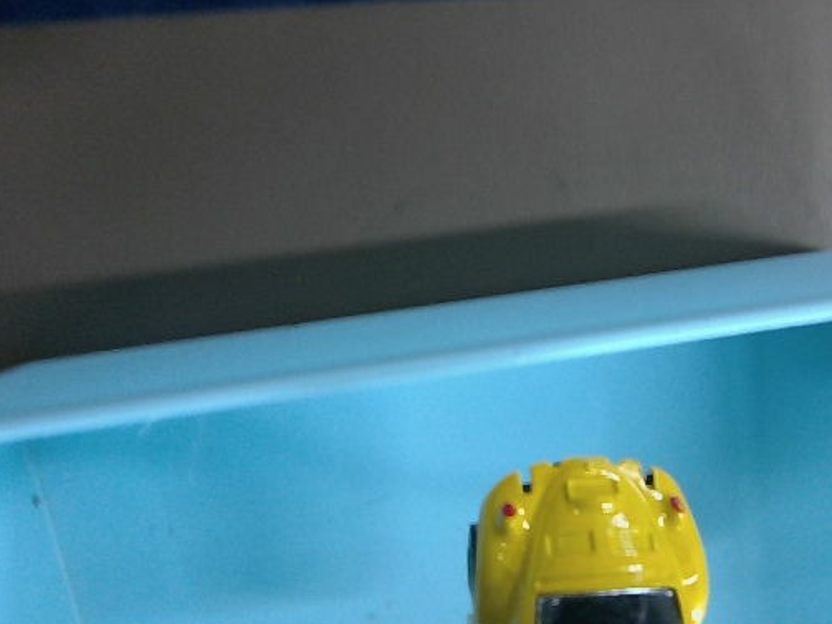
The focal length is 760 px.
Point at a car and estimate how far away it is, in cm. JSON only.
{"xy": [588, 560], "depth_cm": 13.0}
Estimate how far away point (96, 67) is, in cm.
24.7
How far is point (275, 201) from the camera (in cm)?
26.1
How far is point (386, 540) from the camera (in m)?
0.288
